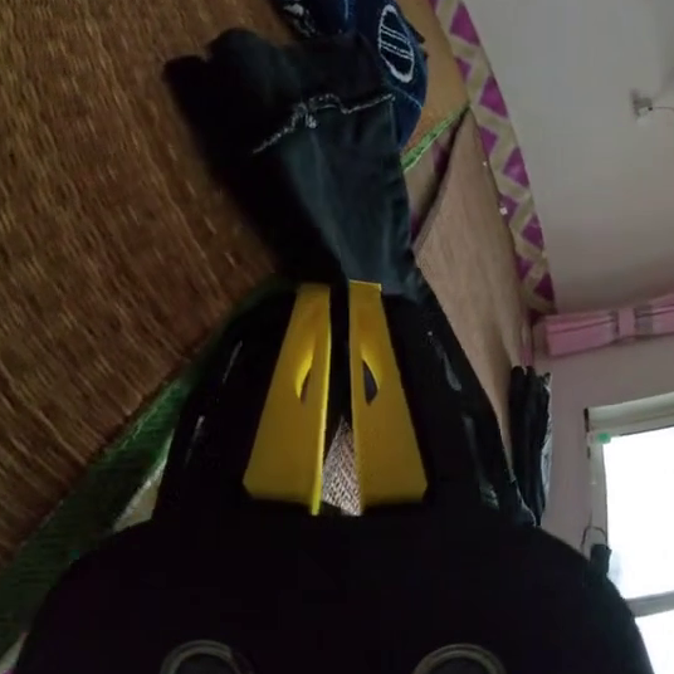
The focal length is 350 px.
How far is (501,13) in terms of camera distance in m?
1.213

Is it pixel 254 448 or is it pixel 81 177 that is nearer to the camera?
pixel 254 448

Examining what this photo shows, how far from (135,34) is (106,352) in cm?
13.7

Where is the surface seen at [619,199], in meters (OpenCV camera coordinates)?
(1.730, -0.769, 1.635)

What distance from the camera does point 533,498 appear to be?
828mm

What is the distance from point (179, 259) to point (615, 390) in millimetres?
2338

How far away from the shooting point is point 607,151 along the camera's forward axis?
149.1cm

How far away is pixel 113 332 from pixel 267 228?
0.093 meters

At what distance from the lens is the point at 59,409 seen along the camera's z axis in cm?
8.7

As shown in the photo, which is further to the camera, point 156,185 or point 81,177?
point 156,185

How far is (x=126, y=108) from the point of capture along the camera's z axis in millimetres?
106

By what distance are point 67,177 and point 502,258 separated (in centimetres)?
146.3

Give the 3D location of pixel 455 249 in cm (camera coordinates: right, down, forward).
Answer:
(20.4, -14.5, 57.3)

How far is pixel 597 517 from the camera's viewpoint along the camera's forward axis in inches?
53.76

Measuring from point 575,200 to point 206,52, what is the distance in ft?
7.604

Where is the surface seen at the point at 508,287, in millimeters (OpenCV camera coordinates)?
(703, -187, 1345)

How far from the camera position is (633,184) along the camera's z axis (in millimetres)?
1540

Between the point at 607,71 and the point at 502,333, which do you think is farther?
the point at 607,71

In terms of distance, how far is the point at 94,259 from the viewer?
0.327ft

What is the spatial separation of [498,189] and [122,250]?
2.213 m

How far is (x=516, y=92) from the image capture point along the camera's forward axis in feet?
4.871

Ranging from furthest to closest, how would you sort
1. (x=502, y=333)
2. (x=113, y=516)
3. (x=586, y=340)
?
1. (x=586, y=340)
2. (x=502, y=333)
3. (x=113, y=516)

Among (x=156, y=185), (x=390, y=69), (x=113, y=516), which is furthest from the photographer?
(x=390, y=69)
